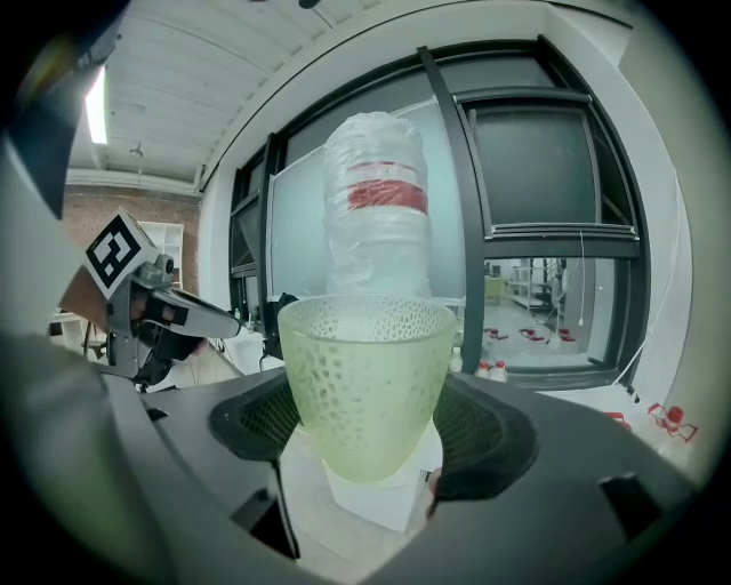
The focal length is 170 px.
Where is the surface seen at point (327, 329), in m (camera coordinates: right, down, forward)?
(-0.024, 0.025, 0.099)

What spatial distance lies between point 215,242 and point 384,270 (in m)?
2.613

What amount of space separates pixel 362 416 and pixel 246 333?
7.030 ft

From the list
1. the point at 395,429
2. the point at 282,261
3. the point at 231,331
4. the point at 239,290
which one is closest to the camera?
the point at 395,429

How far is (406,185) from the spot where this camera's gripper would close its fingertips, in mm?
344

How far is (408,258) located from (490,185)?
28.46 inches

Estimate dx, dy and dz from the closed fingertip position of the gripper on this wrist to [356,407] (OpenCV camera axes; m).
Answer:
(0.003, -0.009, -0.050)

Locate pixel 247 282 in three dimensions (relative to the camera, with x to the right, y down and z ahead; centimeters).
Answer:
(-157.9, -5.9, 200.7)

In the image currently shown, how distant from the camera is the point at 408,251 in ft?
1.065

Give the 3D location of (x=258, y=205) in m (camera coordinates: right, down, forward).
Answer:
(-1.107, -0.837, 1.494)

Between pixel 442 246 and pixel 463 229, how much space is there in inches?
5.04

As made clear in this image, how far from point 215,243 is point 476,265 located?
109.74 inches

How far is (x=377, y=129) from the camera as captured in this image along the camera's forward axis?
0.932 ft

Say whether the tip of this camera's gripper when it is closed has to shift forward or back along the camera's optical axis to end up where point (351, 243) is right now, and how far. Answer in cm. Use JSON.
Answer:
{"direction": "forward", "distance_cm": 22.0}

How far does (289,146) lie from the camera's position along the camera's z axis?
1.507m

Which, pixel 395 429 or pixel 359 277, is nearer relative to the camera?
pixel 395 429

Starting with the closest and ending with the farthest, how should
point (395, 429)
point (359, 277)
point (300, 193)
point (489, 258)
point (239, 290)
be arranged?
point (395, 429) < point (359, 277) < point (489, 258) < point (300, 193) < point (239, 290)

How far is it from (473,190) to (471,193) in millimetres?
20

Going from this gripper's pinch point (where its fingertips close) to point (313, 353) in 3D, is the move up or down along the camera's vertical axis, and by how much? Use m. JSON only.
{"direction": "up", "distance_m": 0.031}

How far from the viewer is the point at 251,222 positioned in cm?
178.1

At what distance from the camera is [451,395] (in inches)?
2.76

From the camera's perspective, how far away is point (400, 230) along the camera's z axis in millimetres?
315

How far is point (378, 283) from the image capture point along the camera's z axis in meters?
0.310

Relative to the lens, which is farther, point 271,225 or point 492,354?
point 271,225

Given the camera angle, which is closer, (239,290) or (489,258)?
(489,258)

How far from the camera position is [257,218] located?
151.1 cm

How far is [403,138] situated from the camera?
0.296 metres
